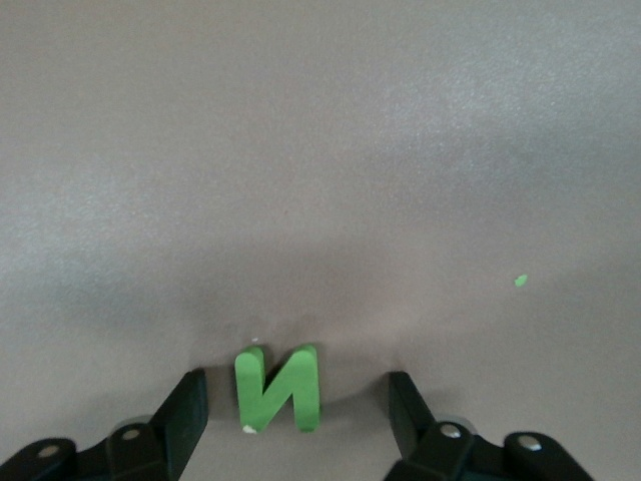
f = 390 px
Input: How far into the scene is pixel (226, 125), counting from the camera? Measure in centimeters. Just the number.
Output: 14.3
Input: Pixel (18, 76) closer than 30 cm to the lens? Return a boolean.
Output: true
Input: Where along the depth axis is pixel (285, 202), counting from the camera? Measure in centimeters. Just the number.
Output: 14.5
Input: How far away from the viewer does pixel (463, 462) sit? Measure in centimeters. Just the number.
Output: 9.8
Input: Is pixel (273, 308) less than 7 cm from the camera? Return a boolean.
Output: false
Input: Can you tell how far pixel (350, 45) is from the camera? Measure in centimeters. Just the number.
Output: 13.8
